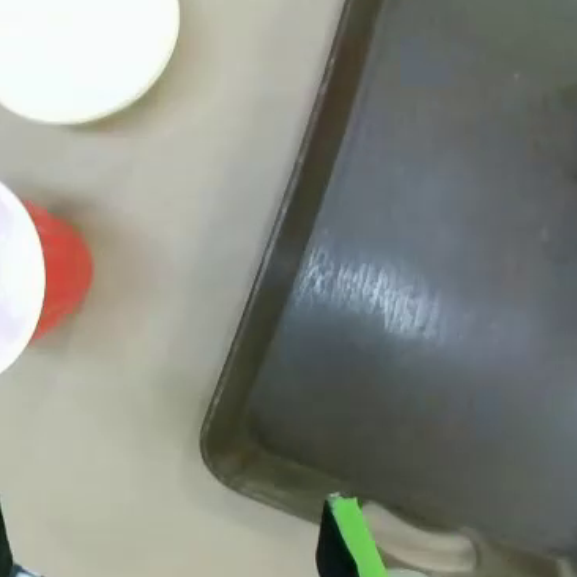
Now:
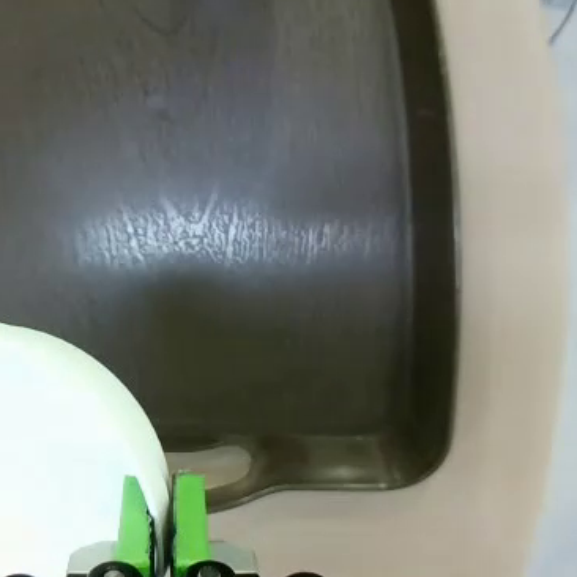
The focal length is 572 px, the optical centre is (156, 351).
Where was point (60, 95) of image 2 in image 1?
[468, 175]
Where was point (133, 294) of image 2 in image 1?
[455, 384]
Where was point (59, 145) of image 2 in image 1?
[450, 221]
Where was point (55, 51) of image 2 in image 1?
[478, 131]
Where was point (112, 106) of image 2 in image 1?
[509, 214]
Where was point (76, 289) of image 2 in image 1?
[408, 357]
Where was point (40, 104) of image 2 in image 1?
[447, 172]
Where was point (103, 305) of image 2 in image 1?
[425, 382]
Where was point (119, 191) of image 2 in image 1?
[484, 291]
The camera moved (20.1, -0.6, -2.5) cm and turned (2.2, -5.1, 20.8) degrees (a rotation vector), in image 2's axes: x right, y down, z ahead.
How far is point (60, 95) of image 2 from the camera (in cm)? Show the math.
Same point in image 1: (468, 175)
Lens distortion: too large to triangulate
Depth ≈ 28.5 cm
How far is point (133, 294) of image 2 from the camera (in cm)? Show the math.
Same point in image 1: (455, 384)
Lens distortion: too large to triangulate
Depth ≈ 29.9 cm
